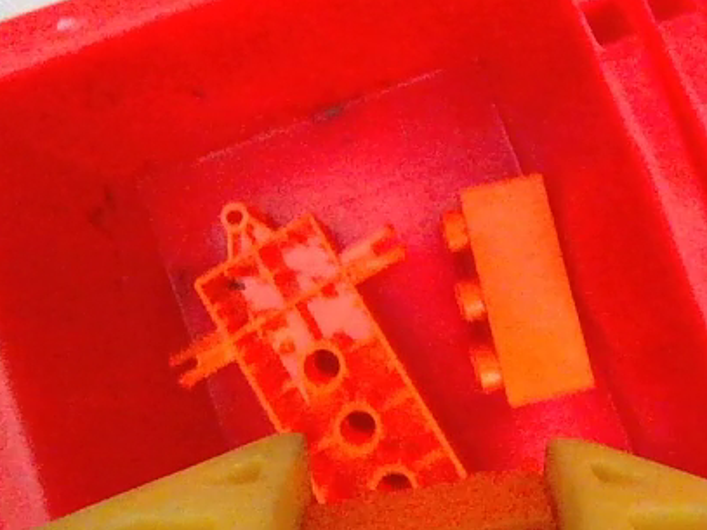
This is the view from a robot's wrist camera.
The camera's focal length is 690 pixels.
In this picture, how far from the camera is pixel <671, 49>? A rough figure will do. That's 0.10 m.
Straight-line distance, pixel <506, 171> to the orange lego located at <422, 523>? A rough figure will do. Around 0.11 m.
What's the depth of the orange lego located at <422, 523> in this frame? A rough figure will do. 0.08 m, roughly.
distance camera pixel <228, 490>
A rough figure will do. Maybe 0.08 m.
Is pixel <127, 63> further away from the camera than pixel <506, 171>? No
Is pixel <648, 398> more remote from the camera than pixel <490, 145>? No
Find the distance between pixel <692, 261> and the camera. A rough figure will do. That's 0.10 m.
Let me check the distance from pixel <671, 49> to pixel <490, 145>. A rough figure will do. Roughly 0.08 m.
